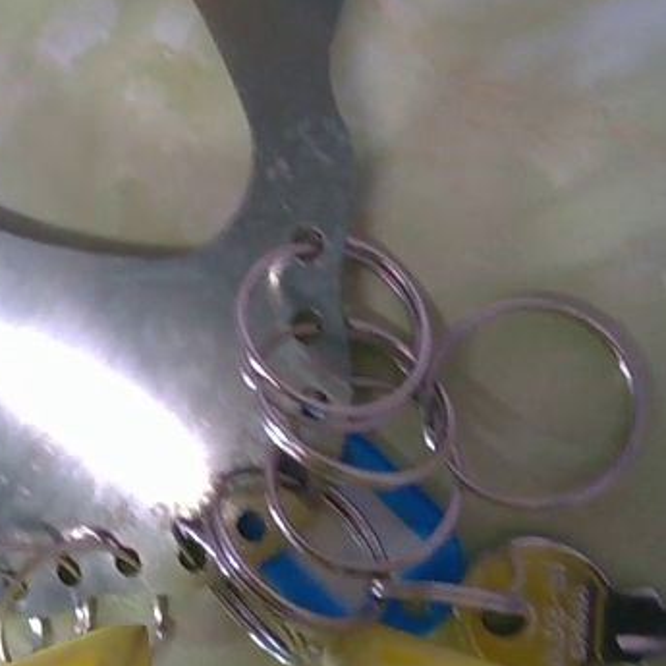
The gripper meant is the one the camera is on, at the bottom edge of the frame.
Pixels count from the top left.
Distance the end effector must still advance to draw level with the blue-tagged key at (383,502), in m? Approx. 0.008 m
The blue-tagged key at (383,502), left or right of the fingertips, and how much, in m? Right by 0.018 m
